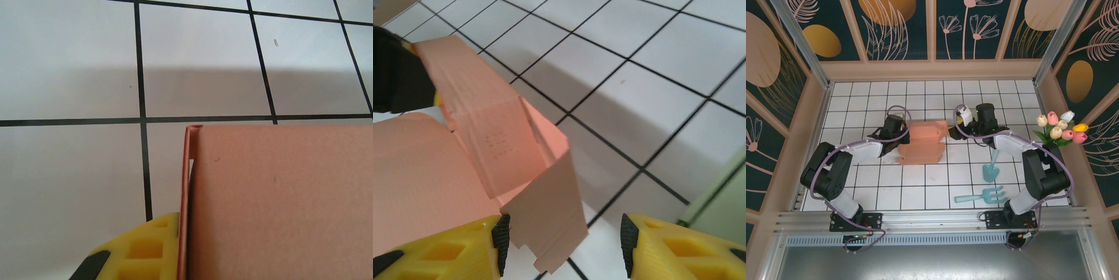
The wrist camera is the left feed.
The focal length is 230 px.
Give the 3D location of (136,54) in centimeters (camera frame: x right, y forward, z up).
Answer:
(-3.5, 16.6, 6.3)

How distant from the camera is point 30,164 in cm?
13.2

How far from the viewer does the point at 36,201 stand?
0.418 ft

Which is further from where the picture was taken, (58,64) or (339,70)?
(339,70)

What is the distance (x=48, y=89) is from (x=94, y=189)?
0.070 metres

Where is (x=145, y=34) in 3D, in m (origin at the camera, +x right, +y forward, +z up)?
(-0.030, 0.173, 0.080)

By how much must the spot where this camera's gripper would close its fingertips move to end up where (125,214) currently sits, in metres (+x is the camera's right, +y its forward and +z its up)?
(-0.036, 0.042, -0.009)

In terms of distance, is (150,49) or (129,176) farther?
(150,49)

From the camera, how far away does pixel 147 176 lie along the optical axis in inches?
5.69

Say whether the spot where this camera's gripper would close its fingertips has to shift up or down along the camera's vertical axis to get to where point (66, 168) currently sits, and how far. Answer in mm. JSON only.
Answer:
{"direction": "up", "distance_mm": 18}

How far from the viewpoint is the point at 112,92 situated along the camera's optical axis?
155 mm

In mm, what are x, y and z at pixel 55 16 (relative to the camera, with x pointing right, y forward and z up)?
(-92, 161, 88)

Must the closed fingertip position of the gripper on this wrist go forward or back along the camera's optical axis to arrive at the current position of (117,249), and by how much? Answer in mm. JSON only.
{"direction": "back", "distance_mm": 29}

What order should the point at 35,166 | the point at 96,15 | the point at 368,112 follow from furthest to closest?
the point at 368,112, the point at 96,15, the point at 35,166

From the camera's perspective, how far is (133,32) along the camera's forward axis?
0.171 meters

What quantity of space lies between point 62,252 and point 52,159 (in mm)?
52

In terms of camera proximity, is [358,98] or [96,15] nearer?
[96,15]

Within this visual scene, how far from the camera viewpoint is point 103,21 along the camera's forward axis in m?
0.168

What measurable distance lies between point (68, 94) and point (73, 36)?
0.045 m

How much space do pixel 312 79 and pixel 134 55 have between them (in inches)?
5.89

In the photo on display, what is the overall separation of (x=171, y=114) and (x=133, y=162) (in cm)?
4.1

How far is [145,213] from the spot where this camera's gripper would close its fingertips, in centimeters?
5.2

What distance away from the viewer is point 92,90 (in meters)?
0.152

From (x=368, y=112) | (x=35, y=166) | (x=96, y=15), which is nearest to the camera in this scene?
(x=35, y=166)

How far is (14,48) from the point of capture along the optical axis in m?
0.148

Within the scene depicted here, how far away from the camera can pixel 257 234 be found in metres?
0.056
